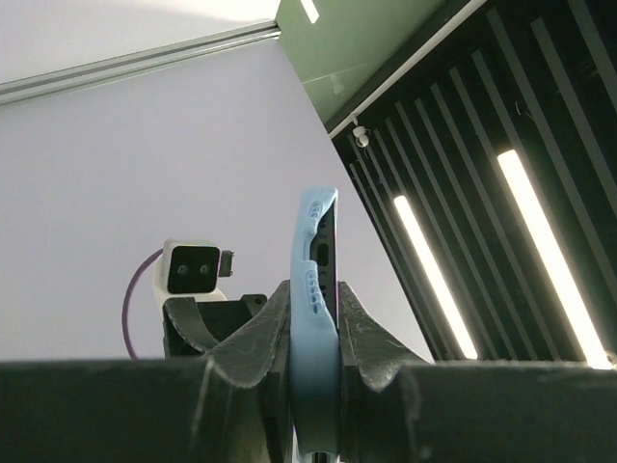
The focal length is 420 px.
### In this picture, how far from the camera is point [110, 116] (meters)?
0.833m.

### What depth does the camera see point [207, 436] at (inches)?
1.5in.

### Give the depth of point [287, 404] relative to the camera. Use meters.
0.086m.

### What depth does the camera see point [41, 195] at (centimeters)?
77.3cm.

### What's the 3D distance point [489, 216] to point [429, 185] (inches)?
18.7in.

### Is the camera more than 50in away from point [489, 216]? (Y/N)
Y.

